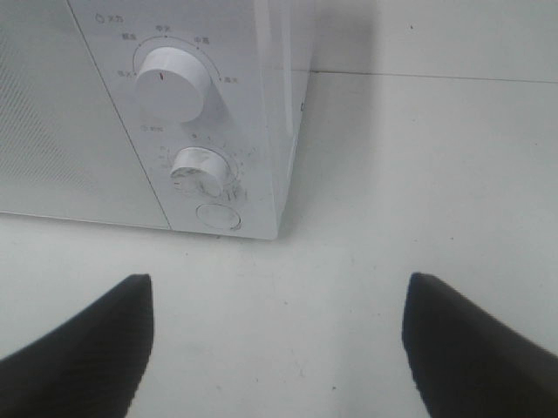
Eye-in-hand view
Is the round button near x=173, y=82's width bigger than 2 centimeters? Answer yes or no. yes
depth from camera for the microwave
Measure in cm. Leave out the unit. 24.3
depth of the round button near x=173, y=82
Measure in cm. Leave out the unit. 22.3
